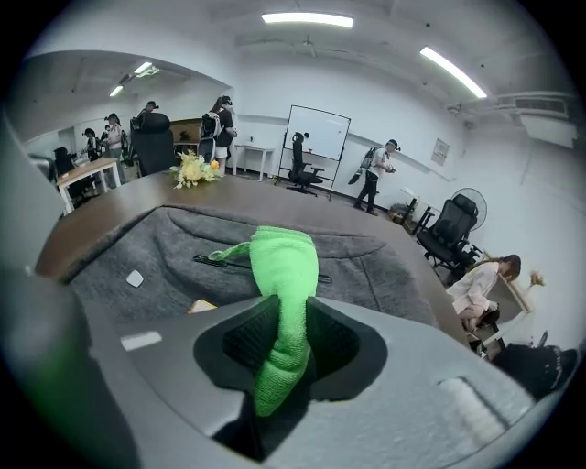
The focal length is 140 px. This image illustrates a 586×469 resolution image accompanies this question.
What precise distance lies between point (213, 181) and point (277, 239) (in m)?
0.521

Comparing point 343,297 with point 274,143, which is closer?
point 343,297

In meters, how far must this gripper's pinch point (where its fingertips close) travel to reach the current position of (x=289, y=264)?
0.025

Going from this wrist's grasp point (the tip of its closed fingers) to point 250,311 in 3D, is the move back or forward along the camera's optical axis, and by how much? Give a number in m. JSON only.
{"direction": "back", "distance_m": 0.031}

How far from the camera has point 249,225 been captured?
20.4 centimetres

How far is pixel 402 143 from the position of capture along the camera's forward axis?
2.190m

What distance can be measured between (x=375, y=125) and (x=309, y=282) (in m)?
3.405

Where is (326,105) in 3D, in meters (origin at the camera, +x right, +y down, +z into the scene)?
(0.643, -2.499, 2.218)

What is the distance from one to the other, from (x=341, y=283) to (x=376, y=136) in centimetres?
334.6

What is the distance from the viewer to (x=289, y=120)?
2.292 m

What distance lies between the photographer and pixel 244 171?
3.301 m

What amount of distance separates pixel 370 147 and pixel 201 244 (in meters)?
3.357

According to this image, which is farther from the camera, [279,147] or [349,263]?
[279,147]

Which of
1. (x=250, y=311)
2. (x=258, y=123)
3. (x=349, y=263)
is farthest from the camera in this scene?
(x=258, y=123)

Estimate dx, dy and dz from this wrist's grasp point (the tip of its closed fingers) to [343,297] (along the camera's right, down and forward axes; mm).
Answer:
(57, 16, 21)

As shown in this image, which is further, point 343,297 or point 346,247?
point 346,247

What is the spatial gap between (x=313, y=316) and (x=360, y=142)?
3.325 metres

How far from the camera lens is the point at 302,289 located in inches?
3.89

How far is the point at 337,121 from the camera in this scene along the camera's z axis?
7.069 ft

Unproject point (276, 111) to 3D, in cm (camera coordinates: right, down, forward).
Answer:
(-38.4, -254.5, 244.7)

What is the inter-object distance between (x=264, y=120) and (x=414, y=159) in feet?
11.405

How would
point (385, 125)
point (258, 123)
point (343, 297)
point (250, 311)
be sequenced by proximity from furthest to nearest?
point (258, 123), point (385, 125), point (343, 297), point (250, 311)

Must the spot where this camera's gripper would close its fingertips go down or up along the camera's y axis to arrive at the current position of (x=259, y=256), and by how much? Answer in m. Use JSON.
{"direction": "up", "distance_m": 0.029}

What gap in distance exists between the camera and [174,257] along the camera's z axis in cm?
13.8

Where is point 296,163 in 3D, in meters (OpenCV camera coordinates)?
(0.025, -1.070, 2.137)

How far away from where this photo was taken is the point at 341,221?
1.369 ft

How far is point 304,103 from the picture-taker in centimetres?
227.0
